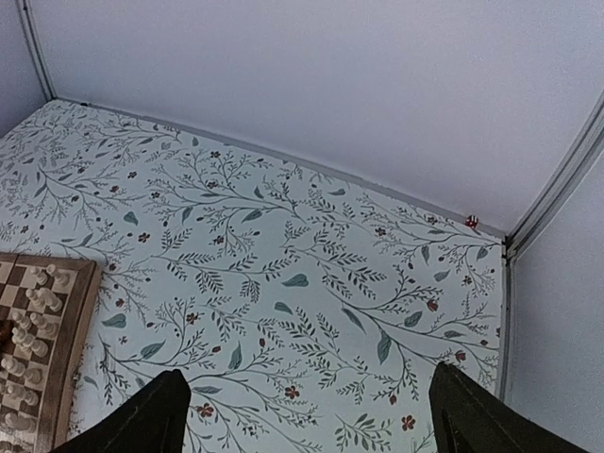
how far to strafe and how far to raise or lower to aim at the wooden board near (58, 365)
1) right: 26.6 cm / up: 15.8 cm
2) right: 26.6 cm / down: 15.8 cm
3) left: 26.6 cm / up: 15.8 cm
4) left: 26.6 cm / down: 15.8 cm
Answer: 4
What is the forward (approach-axis) distance from the jaw tips to the wooden board?
1) 2.6 cm
2) 20.6 cm
3) 5.2 cm
4) 10.3 cm
Answer: 4
